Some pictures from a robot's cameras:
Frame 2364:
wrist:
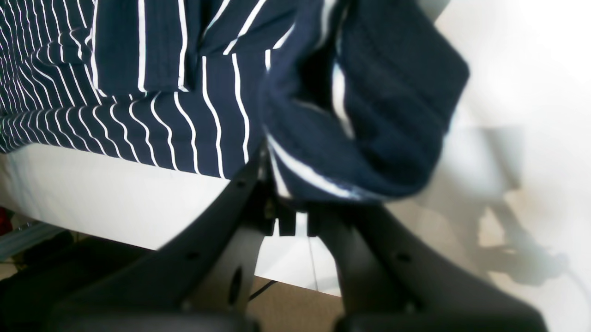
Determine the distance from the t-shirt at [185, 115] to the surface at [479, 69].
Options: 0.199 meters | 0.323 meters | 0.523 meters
0.199 meters
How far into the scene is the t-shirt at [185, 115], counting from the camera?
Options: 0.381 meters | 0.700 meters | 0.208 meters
0.208 meters
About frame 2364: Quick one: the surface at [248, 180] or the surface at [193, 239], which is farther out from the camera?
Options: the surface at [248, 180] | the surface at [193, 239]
the surface at [248, 180]
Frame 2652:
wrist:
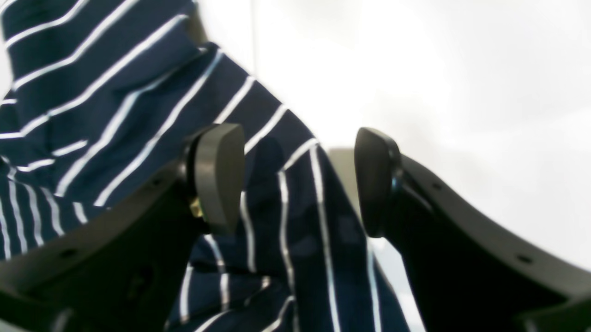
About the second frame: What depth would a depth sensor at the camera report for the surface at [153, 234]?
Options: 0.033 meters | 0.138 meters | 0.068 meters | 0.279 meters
0.068 meters
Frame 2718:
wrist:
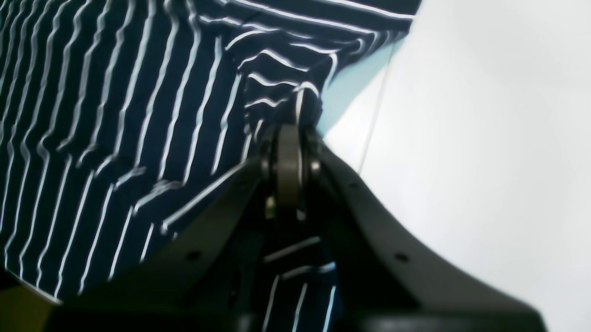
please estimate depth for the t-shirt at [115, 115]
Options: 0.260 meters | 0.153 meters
0.260 meters
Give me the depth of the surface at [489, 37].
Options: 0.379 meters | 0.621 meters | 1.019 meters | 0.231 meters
0.231 meters
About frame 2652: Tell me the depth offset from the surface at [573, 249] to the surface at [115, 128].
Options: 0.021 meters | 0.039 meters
0.039 meters
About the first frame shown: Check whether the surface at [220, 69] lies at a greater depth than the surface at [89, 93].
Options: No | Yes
No
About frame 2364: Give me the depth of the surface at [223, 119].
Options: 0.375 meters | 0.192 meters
0.192 meters
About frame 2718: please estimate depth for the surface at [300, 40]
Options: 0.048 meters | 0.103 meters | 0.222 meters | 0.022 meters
0.222 meters
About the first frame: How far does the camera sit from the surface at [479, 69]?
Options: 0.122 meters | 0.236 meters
0.122 meters
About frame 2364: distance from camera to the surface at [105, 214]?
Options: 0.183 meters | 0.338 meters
0.338 meters
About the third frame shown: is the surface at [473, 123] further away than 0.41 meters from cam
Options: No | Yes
No
